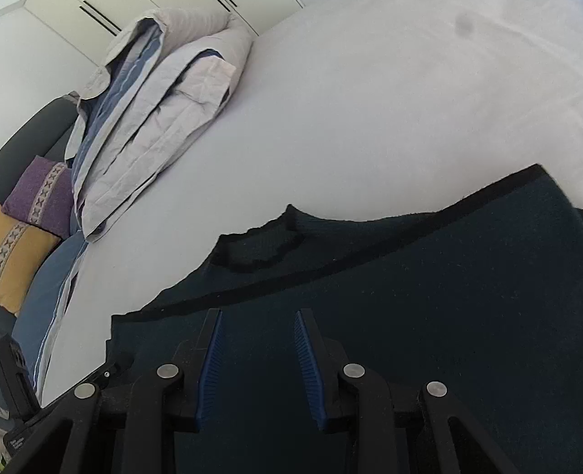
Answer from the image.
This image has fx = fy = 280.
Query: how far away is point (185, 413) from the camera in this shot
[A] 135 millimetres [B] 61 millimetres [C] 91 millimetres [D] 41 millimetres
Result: [B] 61 millimetres
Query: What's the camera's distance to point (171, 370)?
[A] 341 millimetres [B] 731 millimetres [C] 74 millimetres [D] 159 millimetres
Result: [C] 74 millimetres
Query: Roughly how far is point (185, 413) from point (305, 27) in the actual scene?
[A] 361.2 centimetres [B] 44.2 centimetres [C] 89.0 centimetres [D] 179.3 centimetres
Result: [C] 89.0 centimetres
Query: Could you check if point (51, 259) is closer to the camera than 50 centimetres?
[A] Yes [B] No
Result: [B] No
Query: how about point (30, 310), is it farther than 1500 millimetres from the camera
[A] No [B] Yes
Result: [A] No
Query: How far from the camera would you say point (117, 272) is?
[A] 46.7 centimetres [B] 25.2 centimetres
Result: [A] 46.7 centimetres
